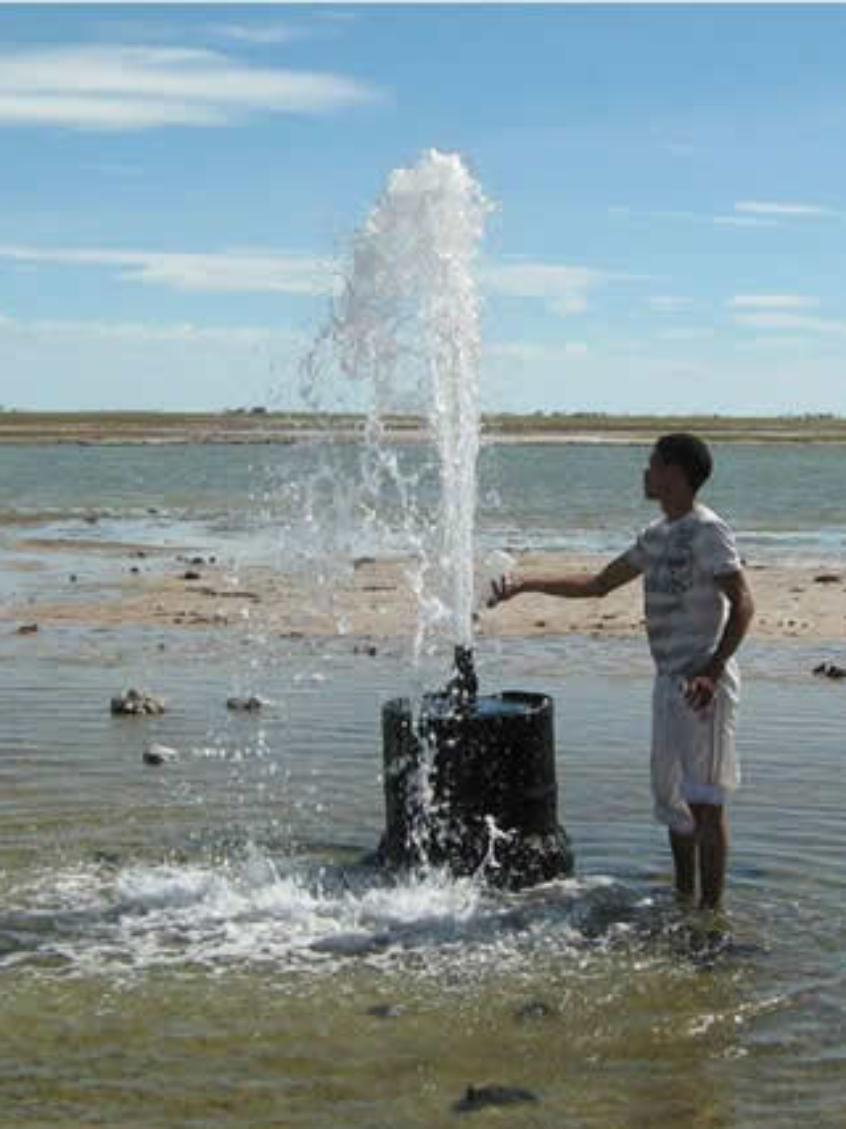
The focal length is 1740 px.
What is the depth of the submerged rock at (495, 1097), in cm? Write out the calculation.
Edge pixels: (454, 1105), (535, 1095)
Real span ≈ 26.5 cm
Span in the image = sqrt((535 - 454)^2 + (1105 - 1095)^2) = 82 px
Depth = focal length * real span / span in the image = 1740 * 26.5 / 82 = 562.3 cm
